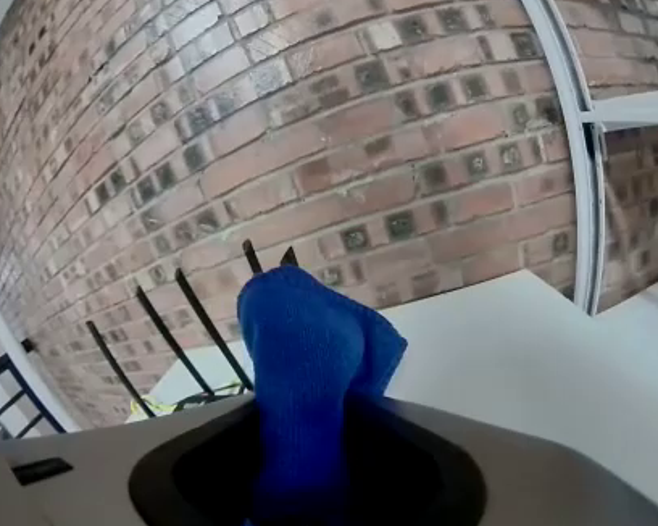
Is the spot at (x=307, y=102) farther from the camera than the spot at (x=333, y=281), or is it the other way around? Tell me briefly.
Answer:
The spot at (x=333, y=281).
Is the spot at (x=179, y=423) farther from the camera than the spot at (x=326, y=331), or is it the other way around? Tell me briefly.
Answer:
The spot at (x=326, y=331).
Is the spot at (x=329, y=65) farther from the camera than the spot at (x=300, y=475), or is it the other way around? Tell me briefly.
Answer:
The spot at (x=329, y=65).
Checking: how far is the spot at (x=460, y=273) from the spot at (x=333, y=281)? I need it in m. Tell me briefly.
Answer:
Approximately 0.242 metres.
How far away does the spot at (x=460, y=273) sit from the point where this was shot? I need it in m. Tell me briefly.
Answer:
Its depth is about 0.431 metres.
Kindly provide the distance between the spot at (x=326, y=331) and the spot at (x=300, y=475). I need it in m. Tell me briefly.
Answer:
About 0.056 metres.
